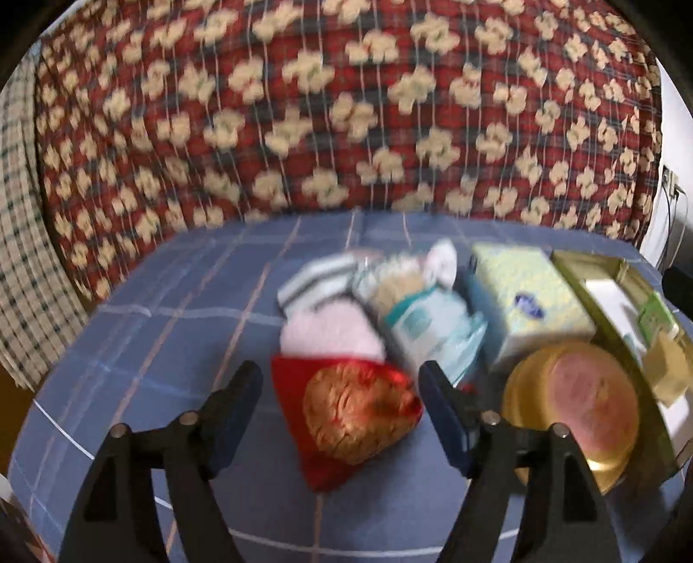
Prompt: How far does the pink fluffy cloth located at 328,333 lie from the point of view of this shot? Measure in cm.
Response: Approx. 18.3 centimeters

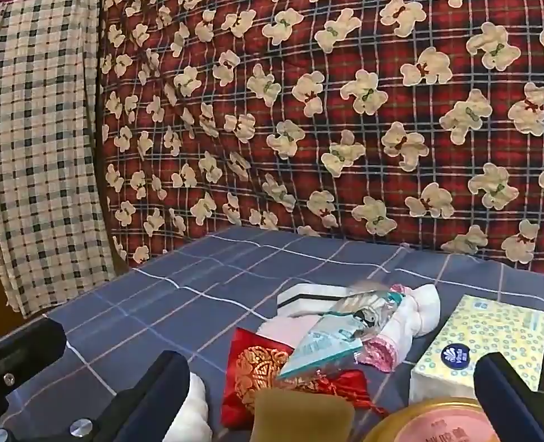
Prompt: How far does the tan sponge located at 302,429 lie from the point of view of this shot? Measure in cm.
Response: Approx. 16.8 centimeters

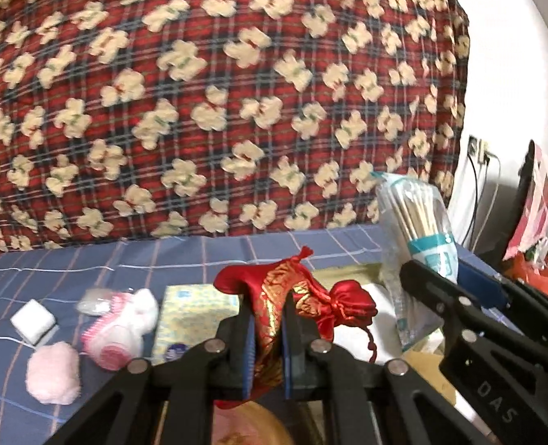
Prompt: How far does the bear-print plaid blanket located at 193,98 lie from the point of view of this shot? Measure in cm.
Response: Approx. 35.9 centimeters

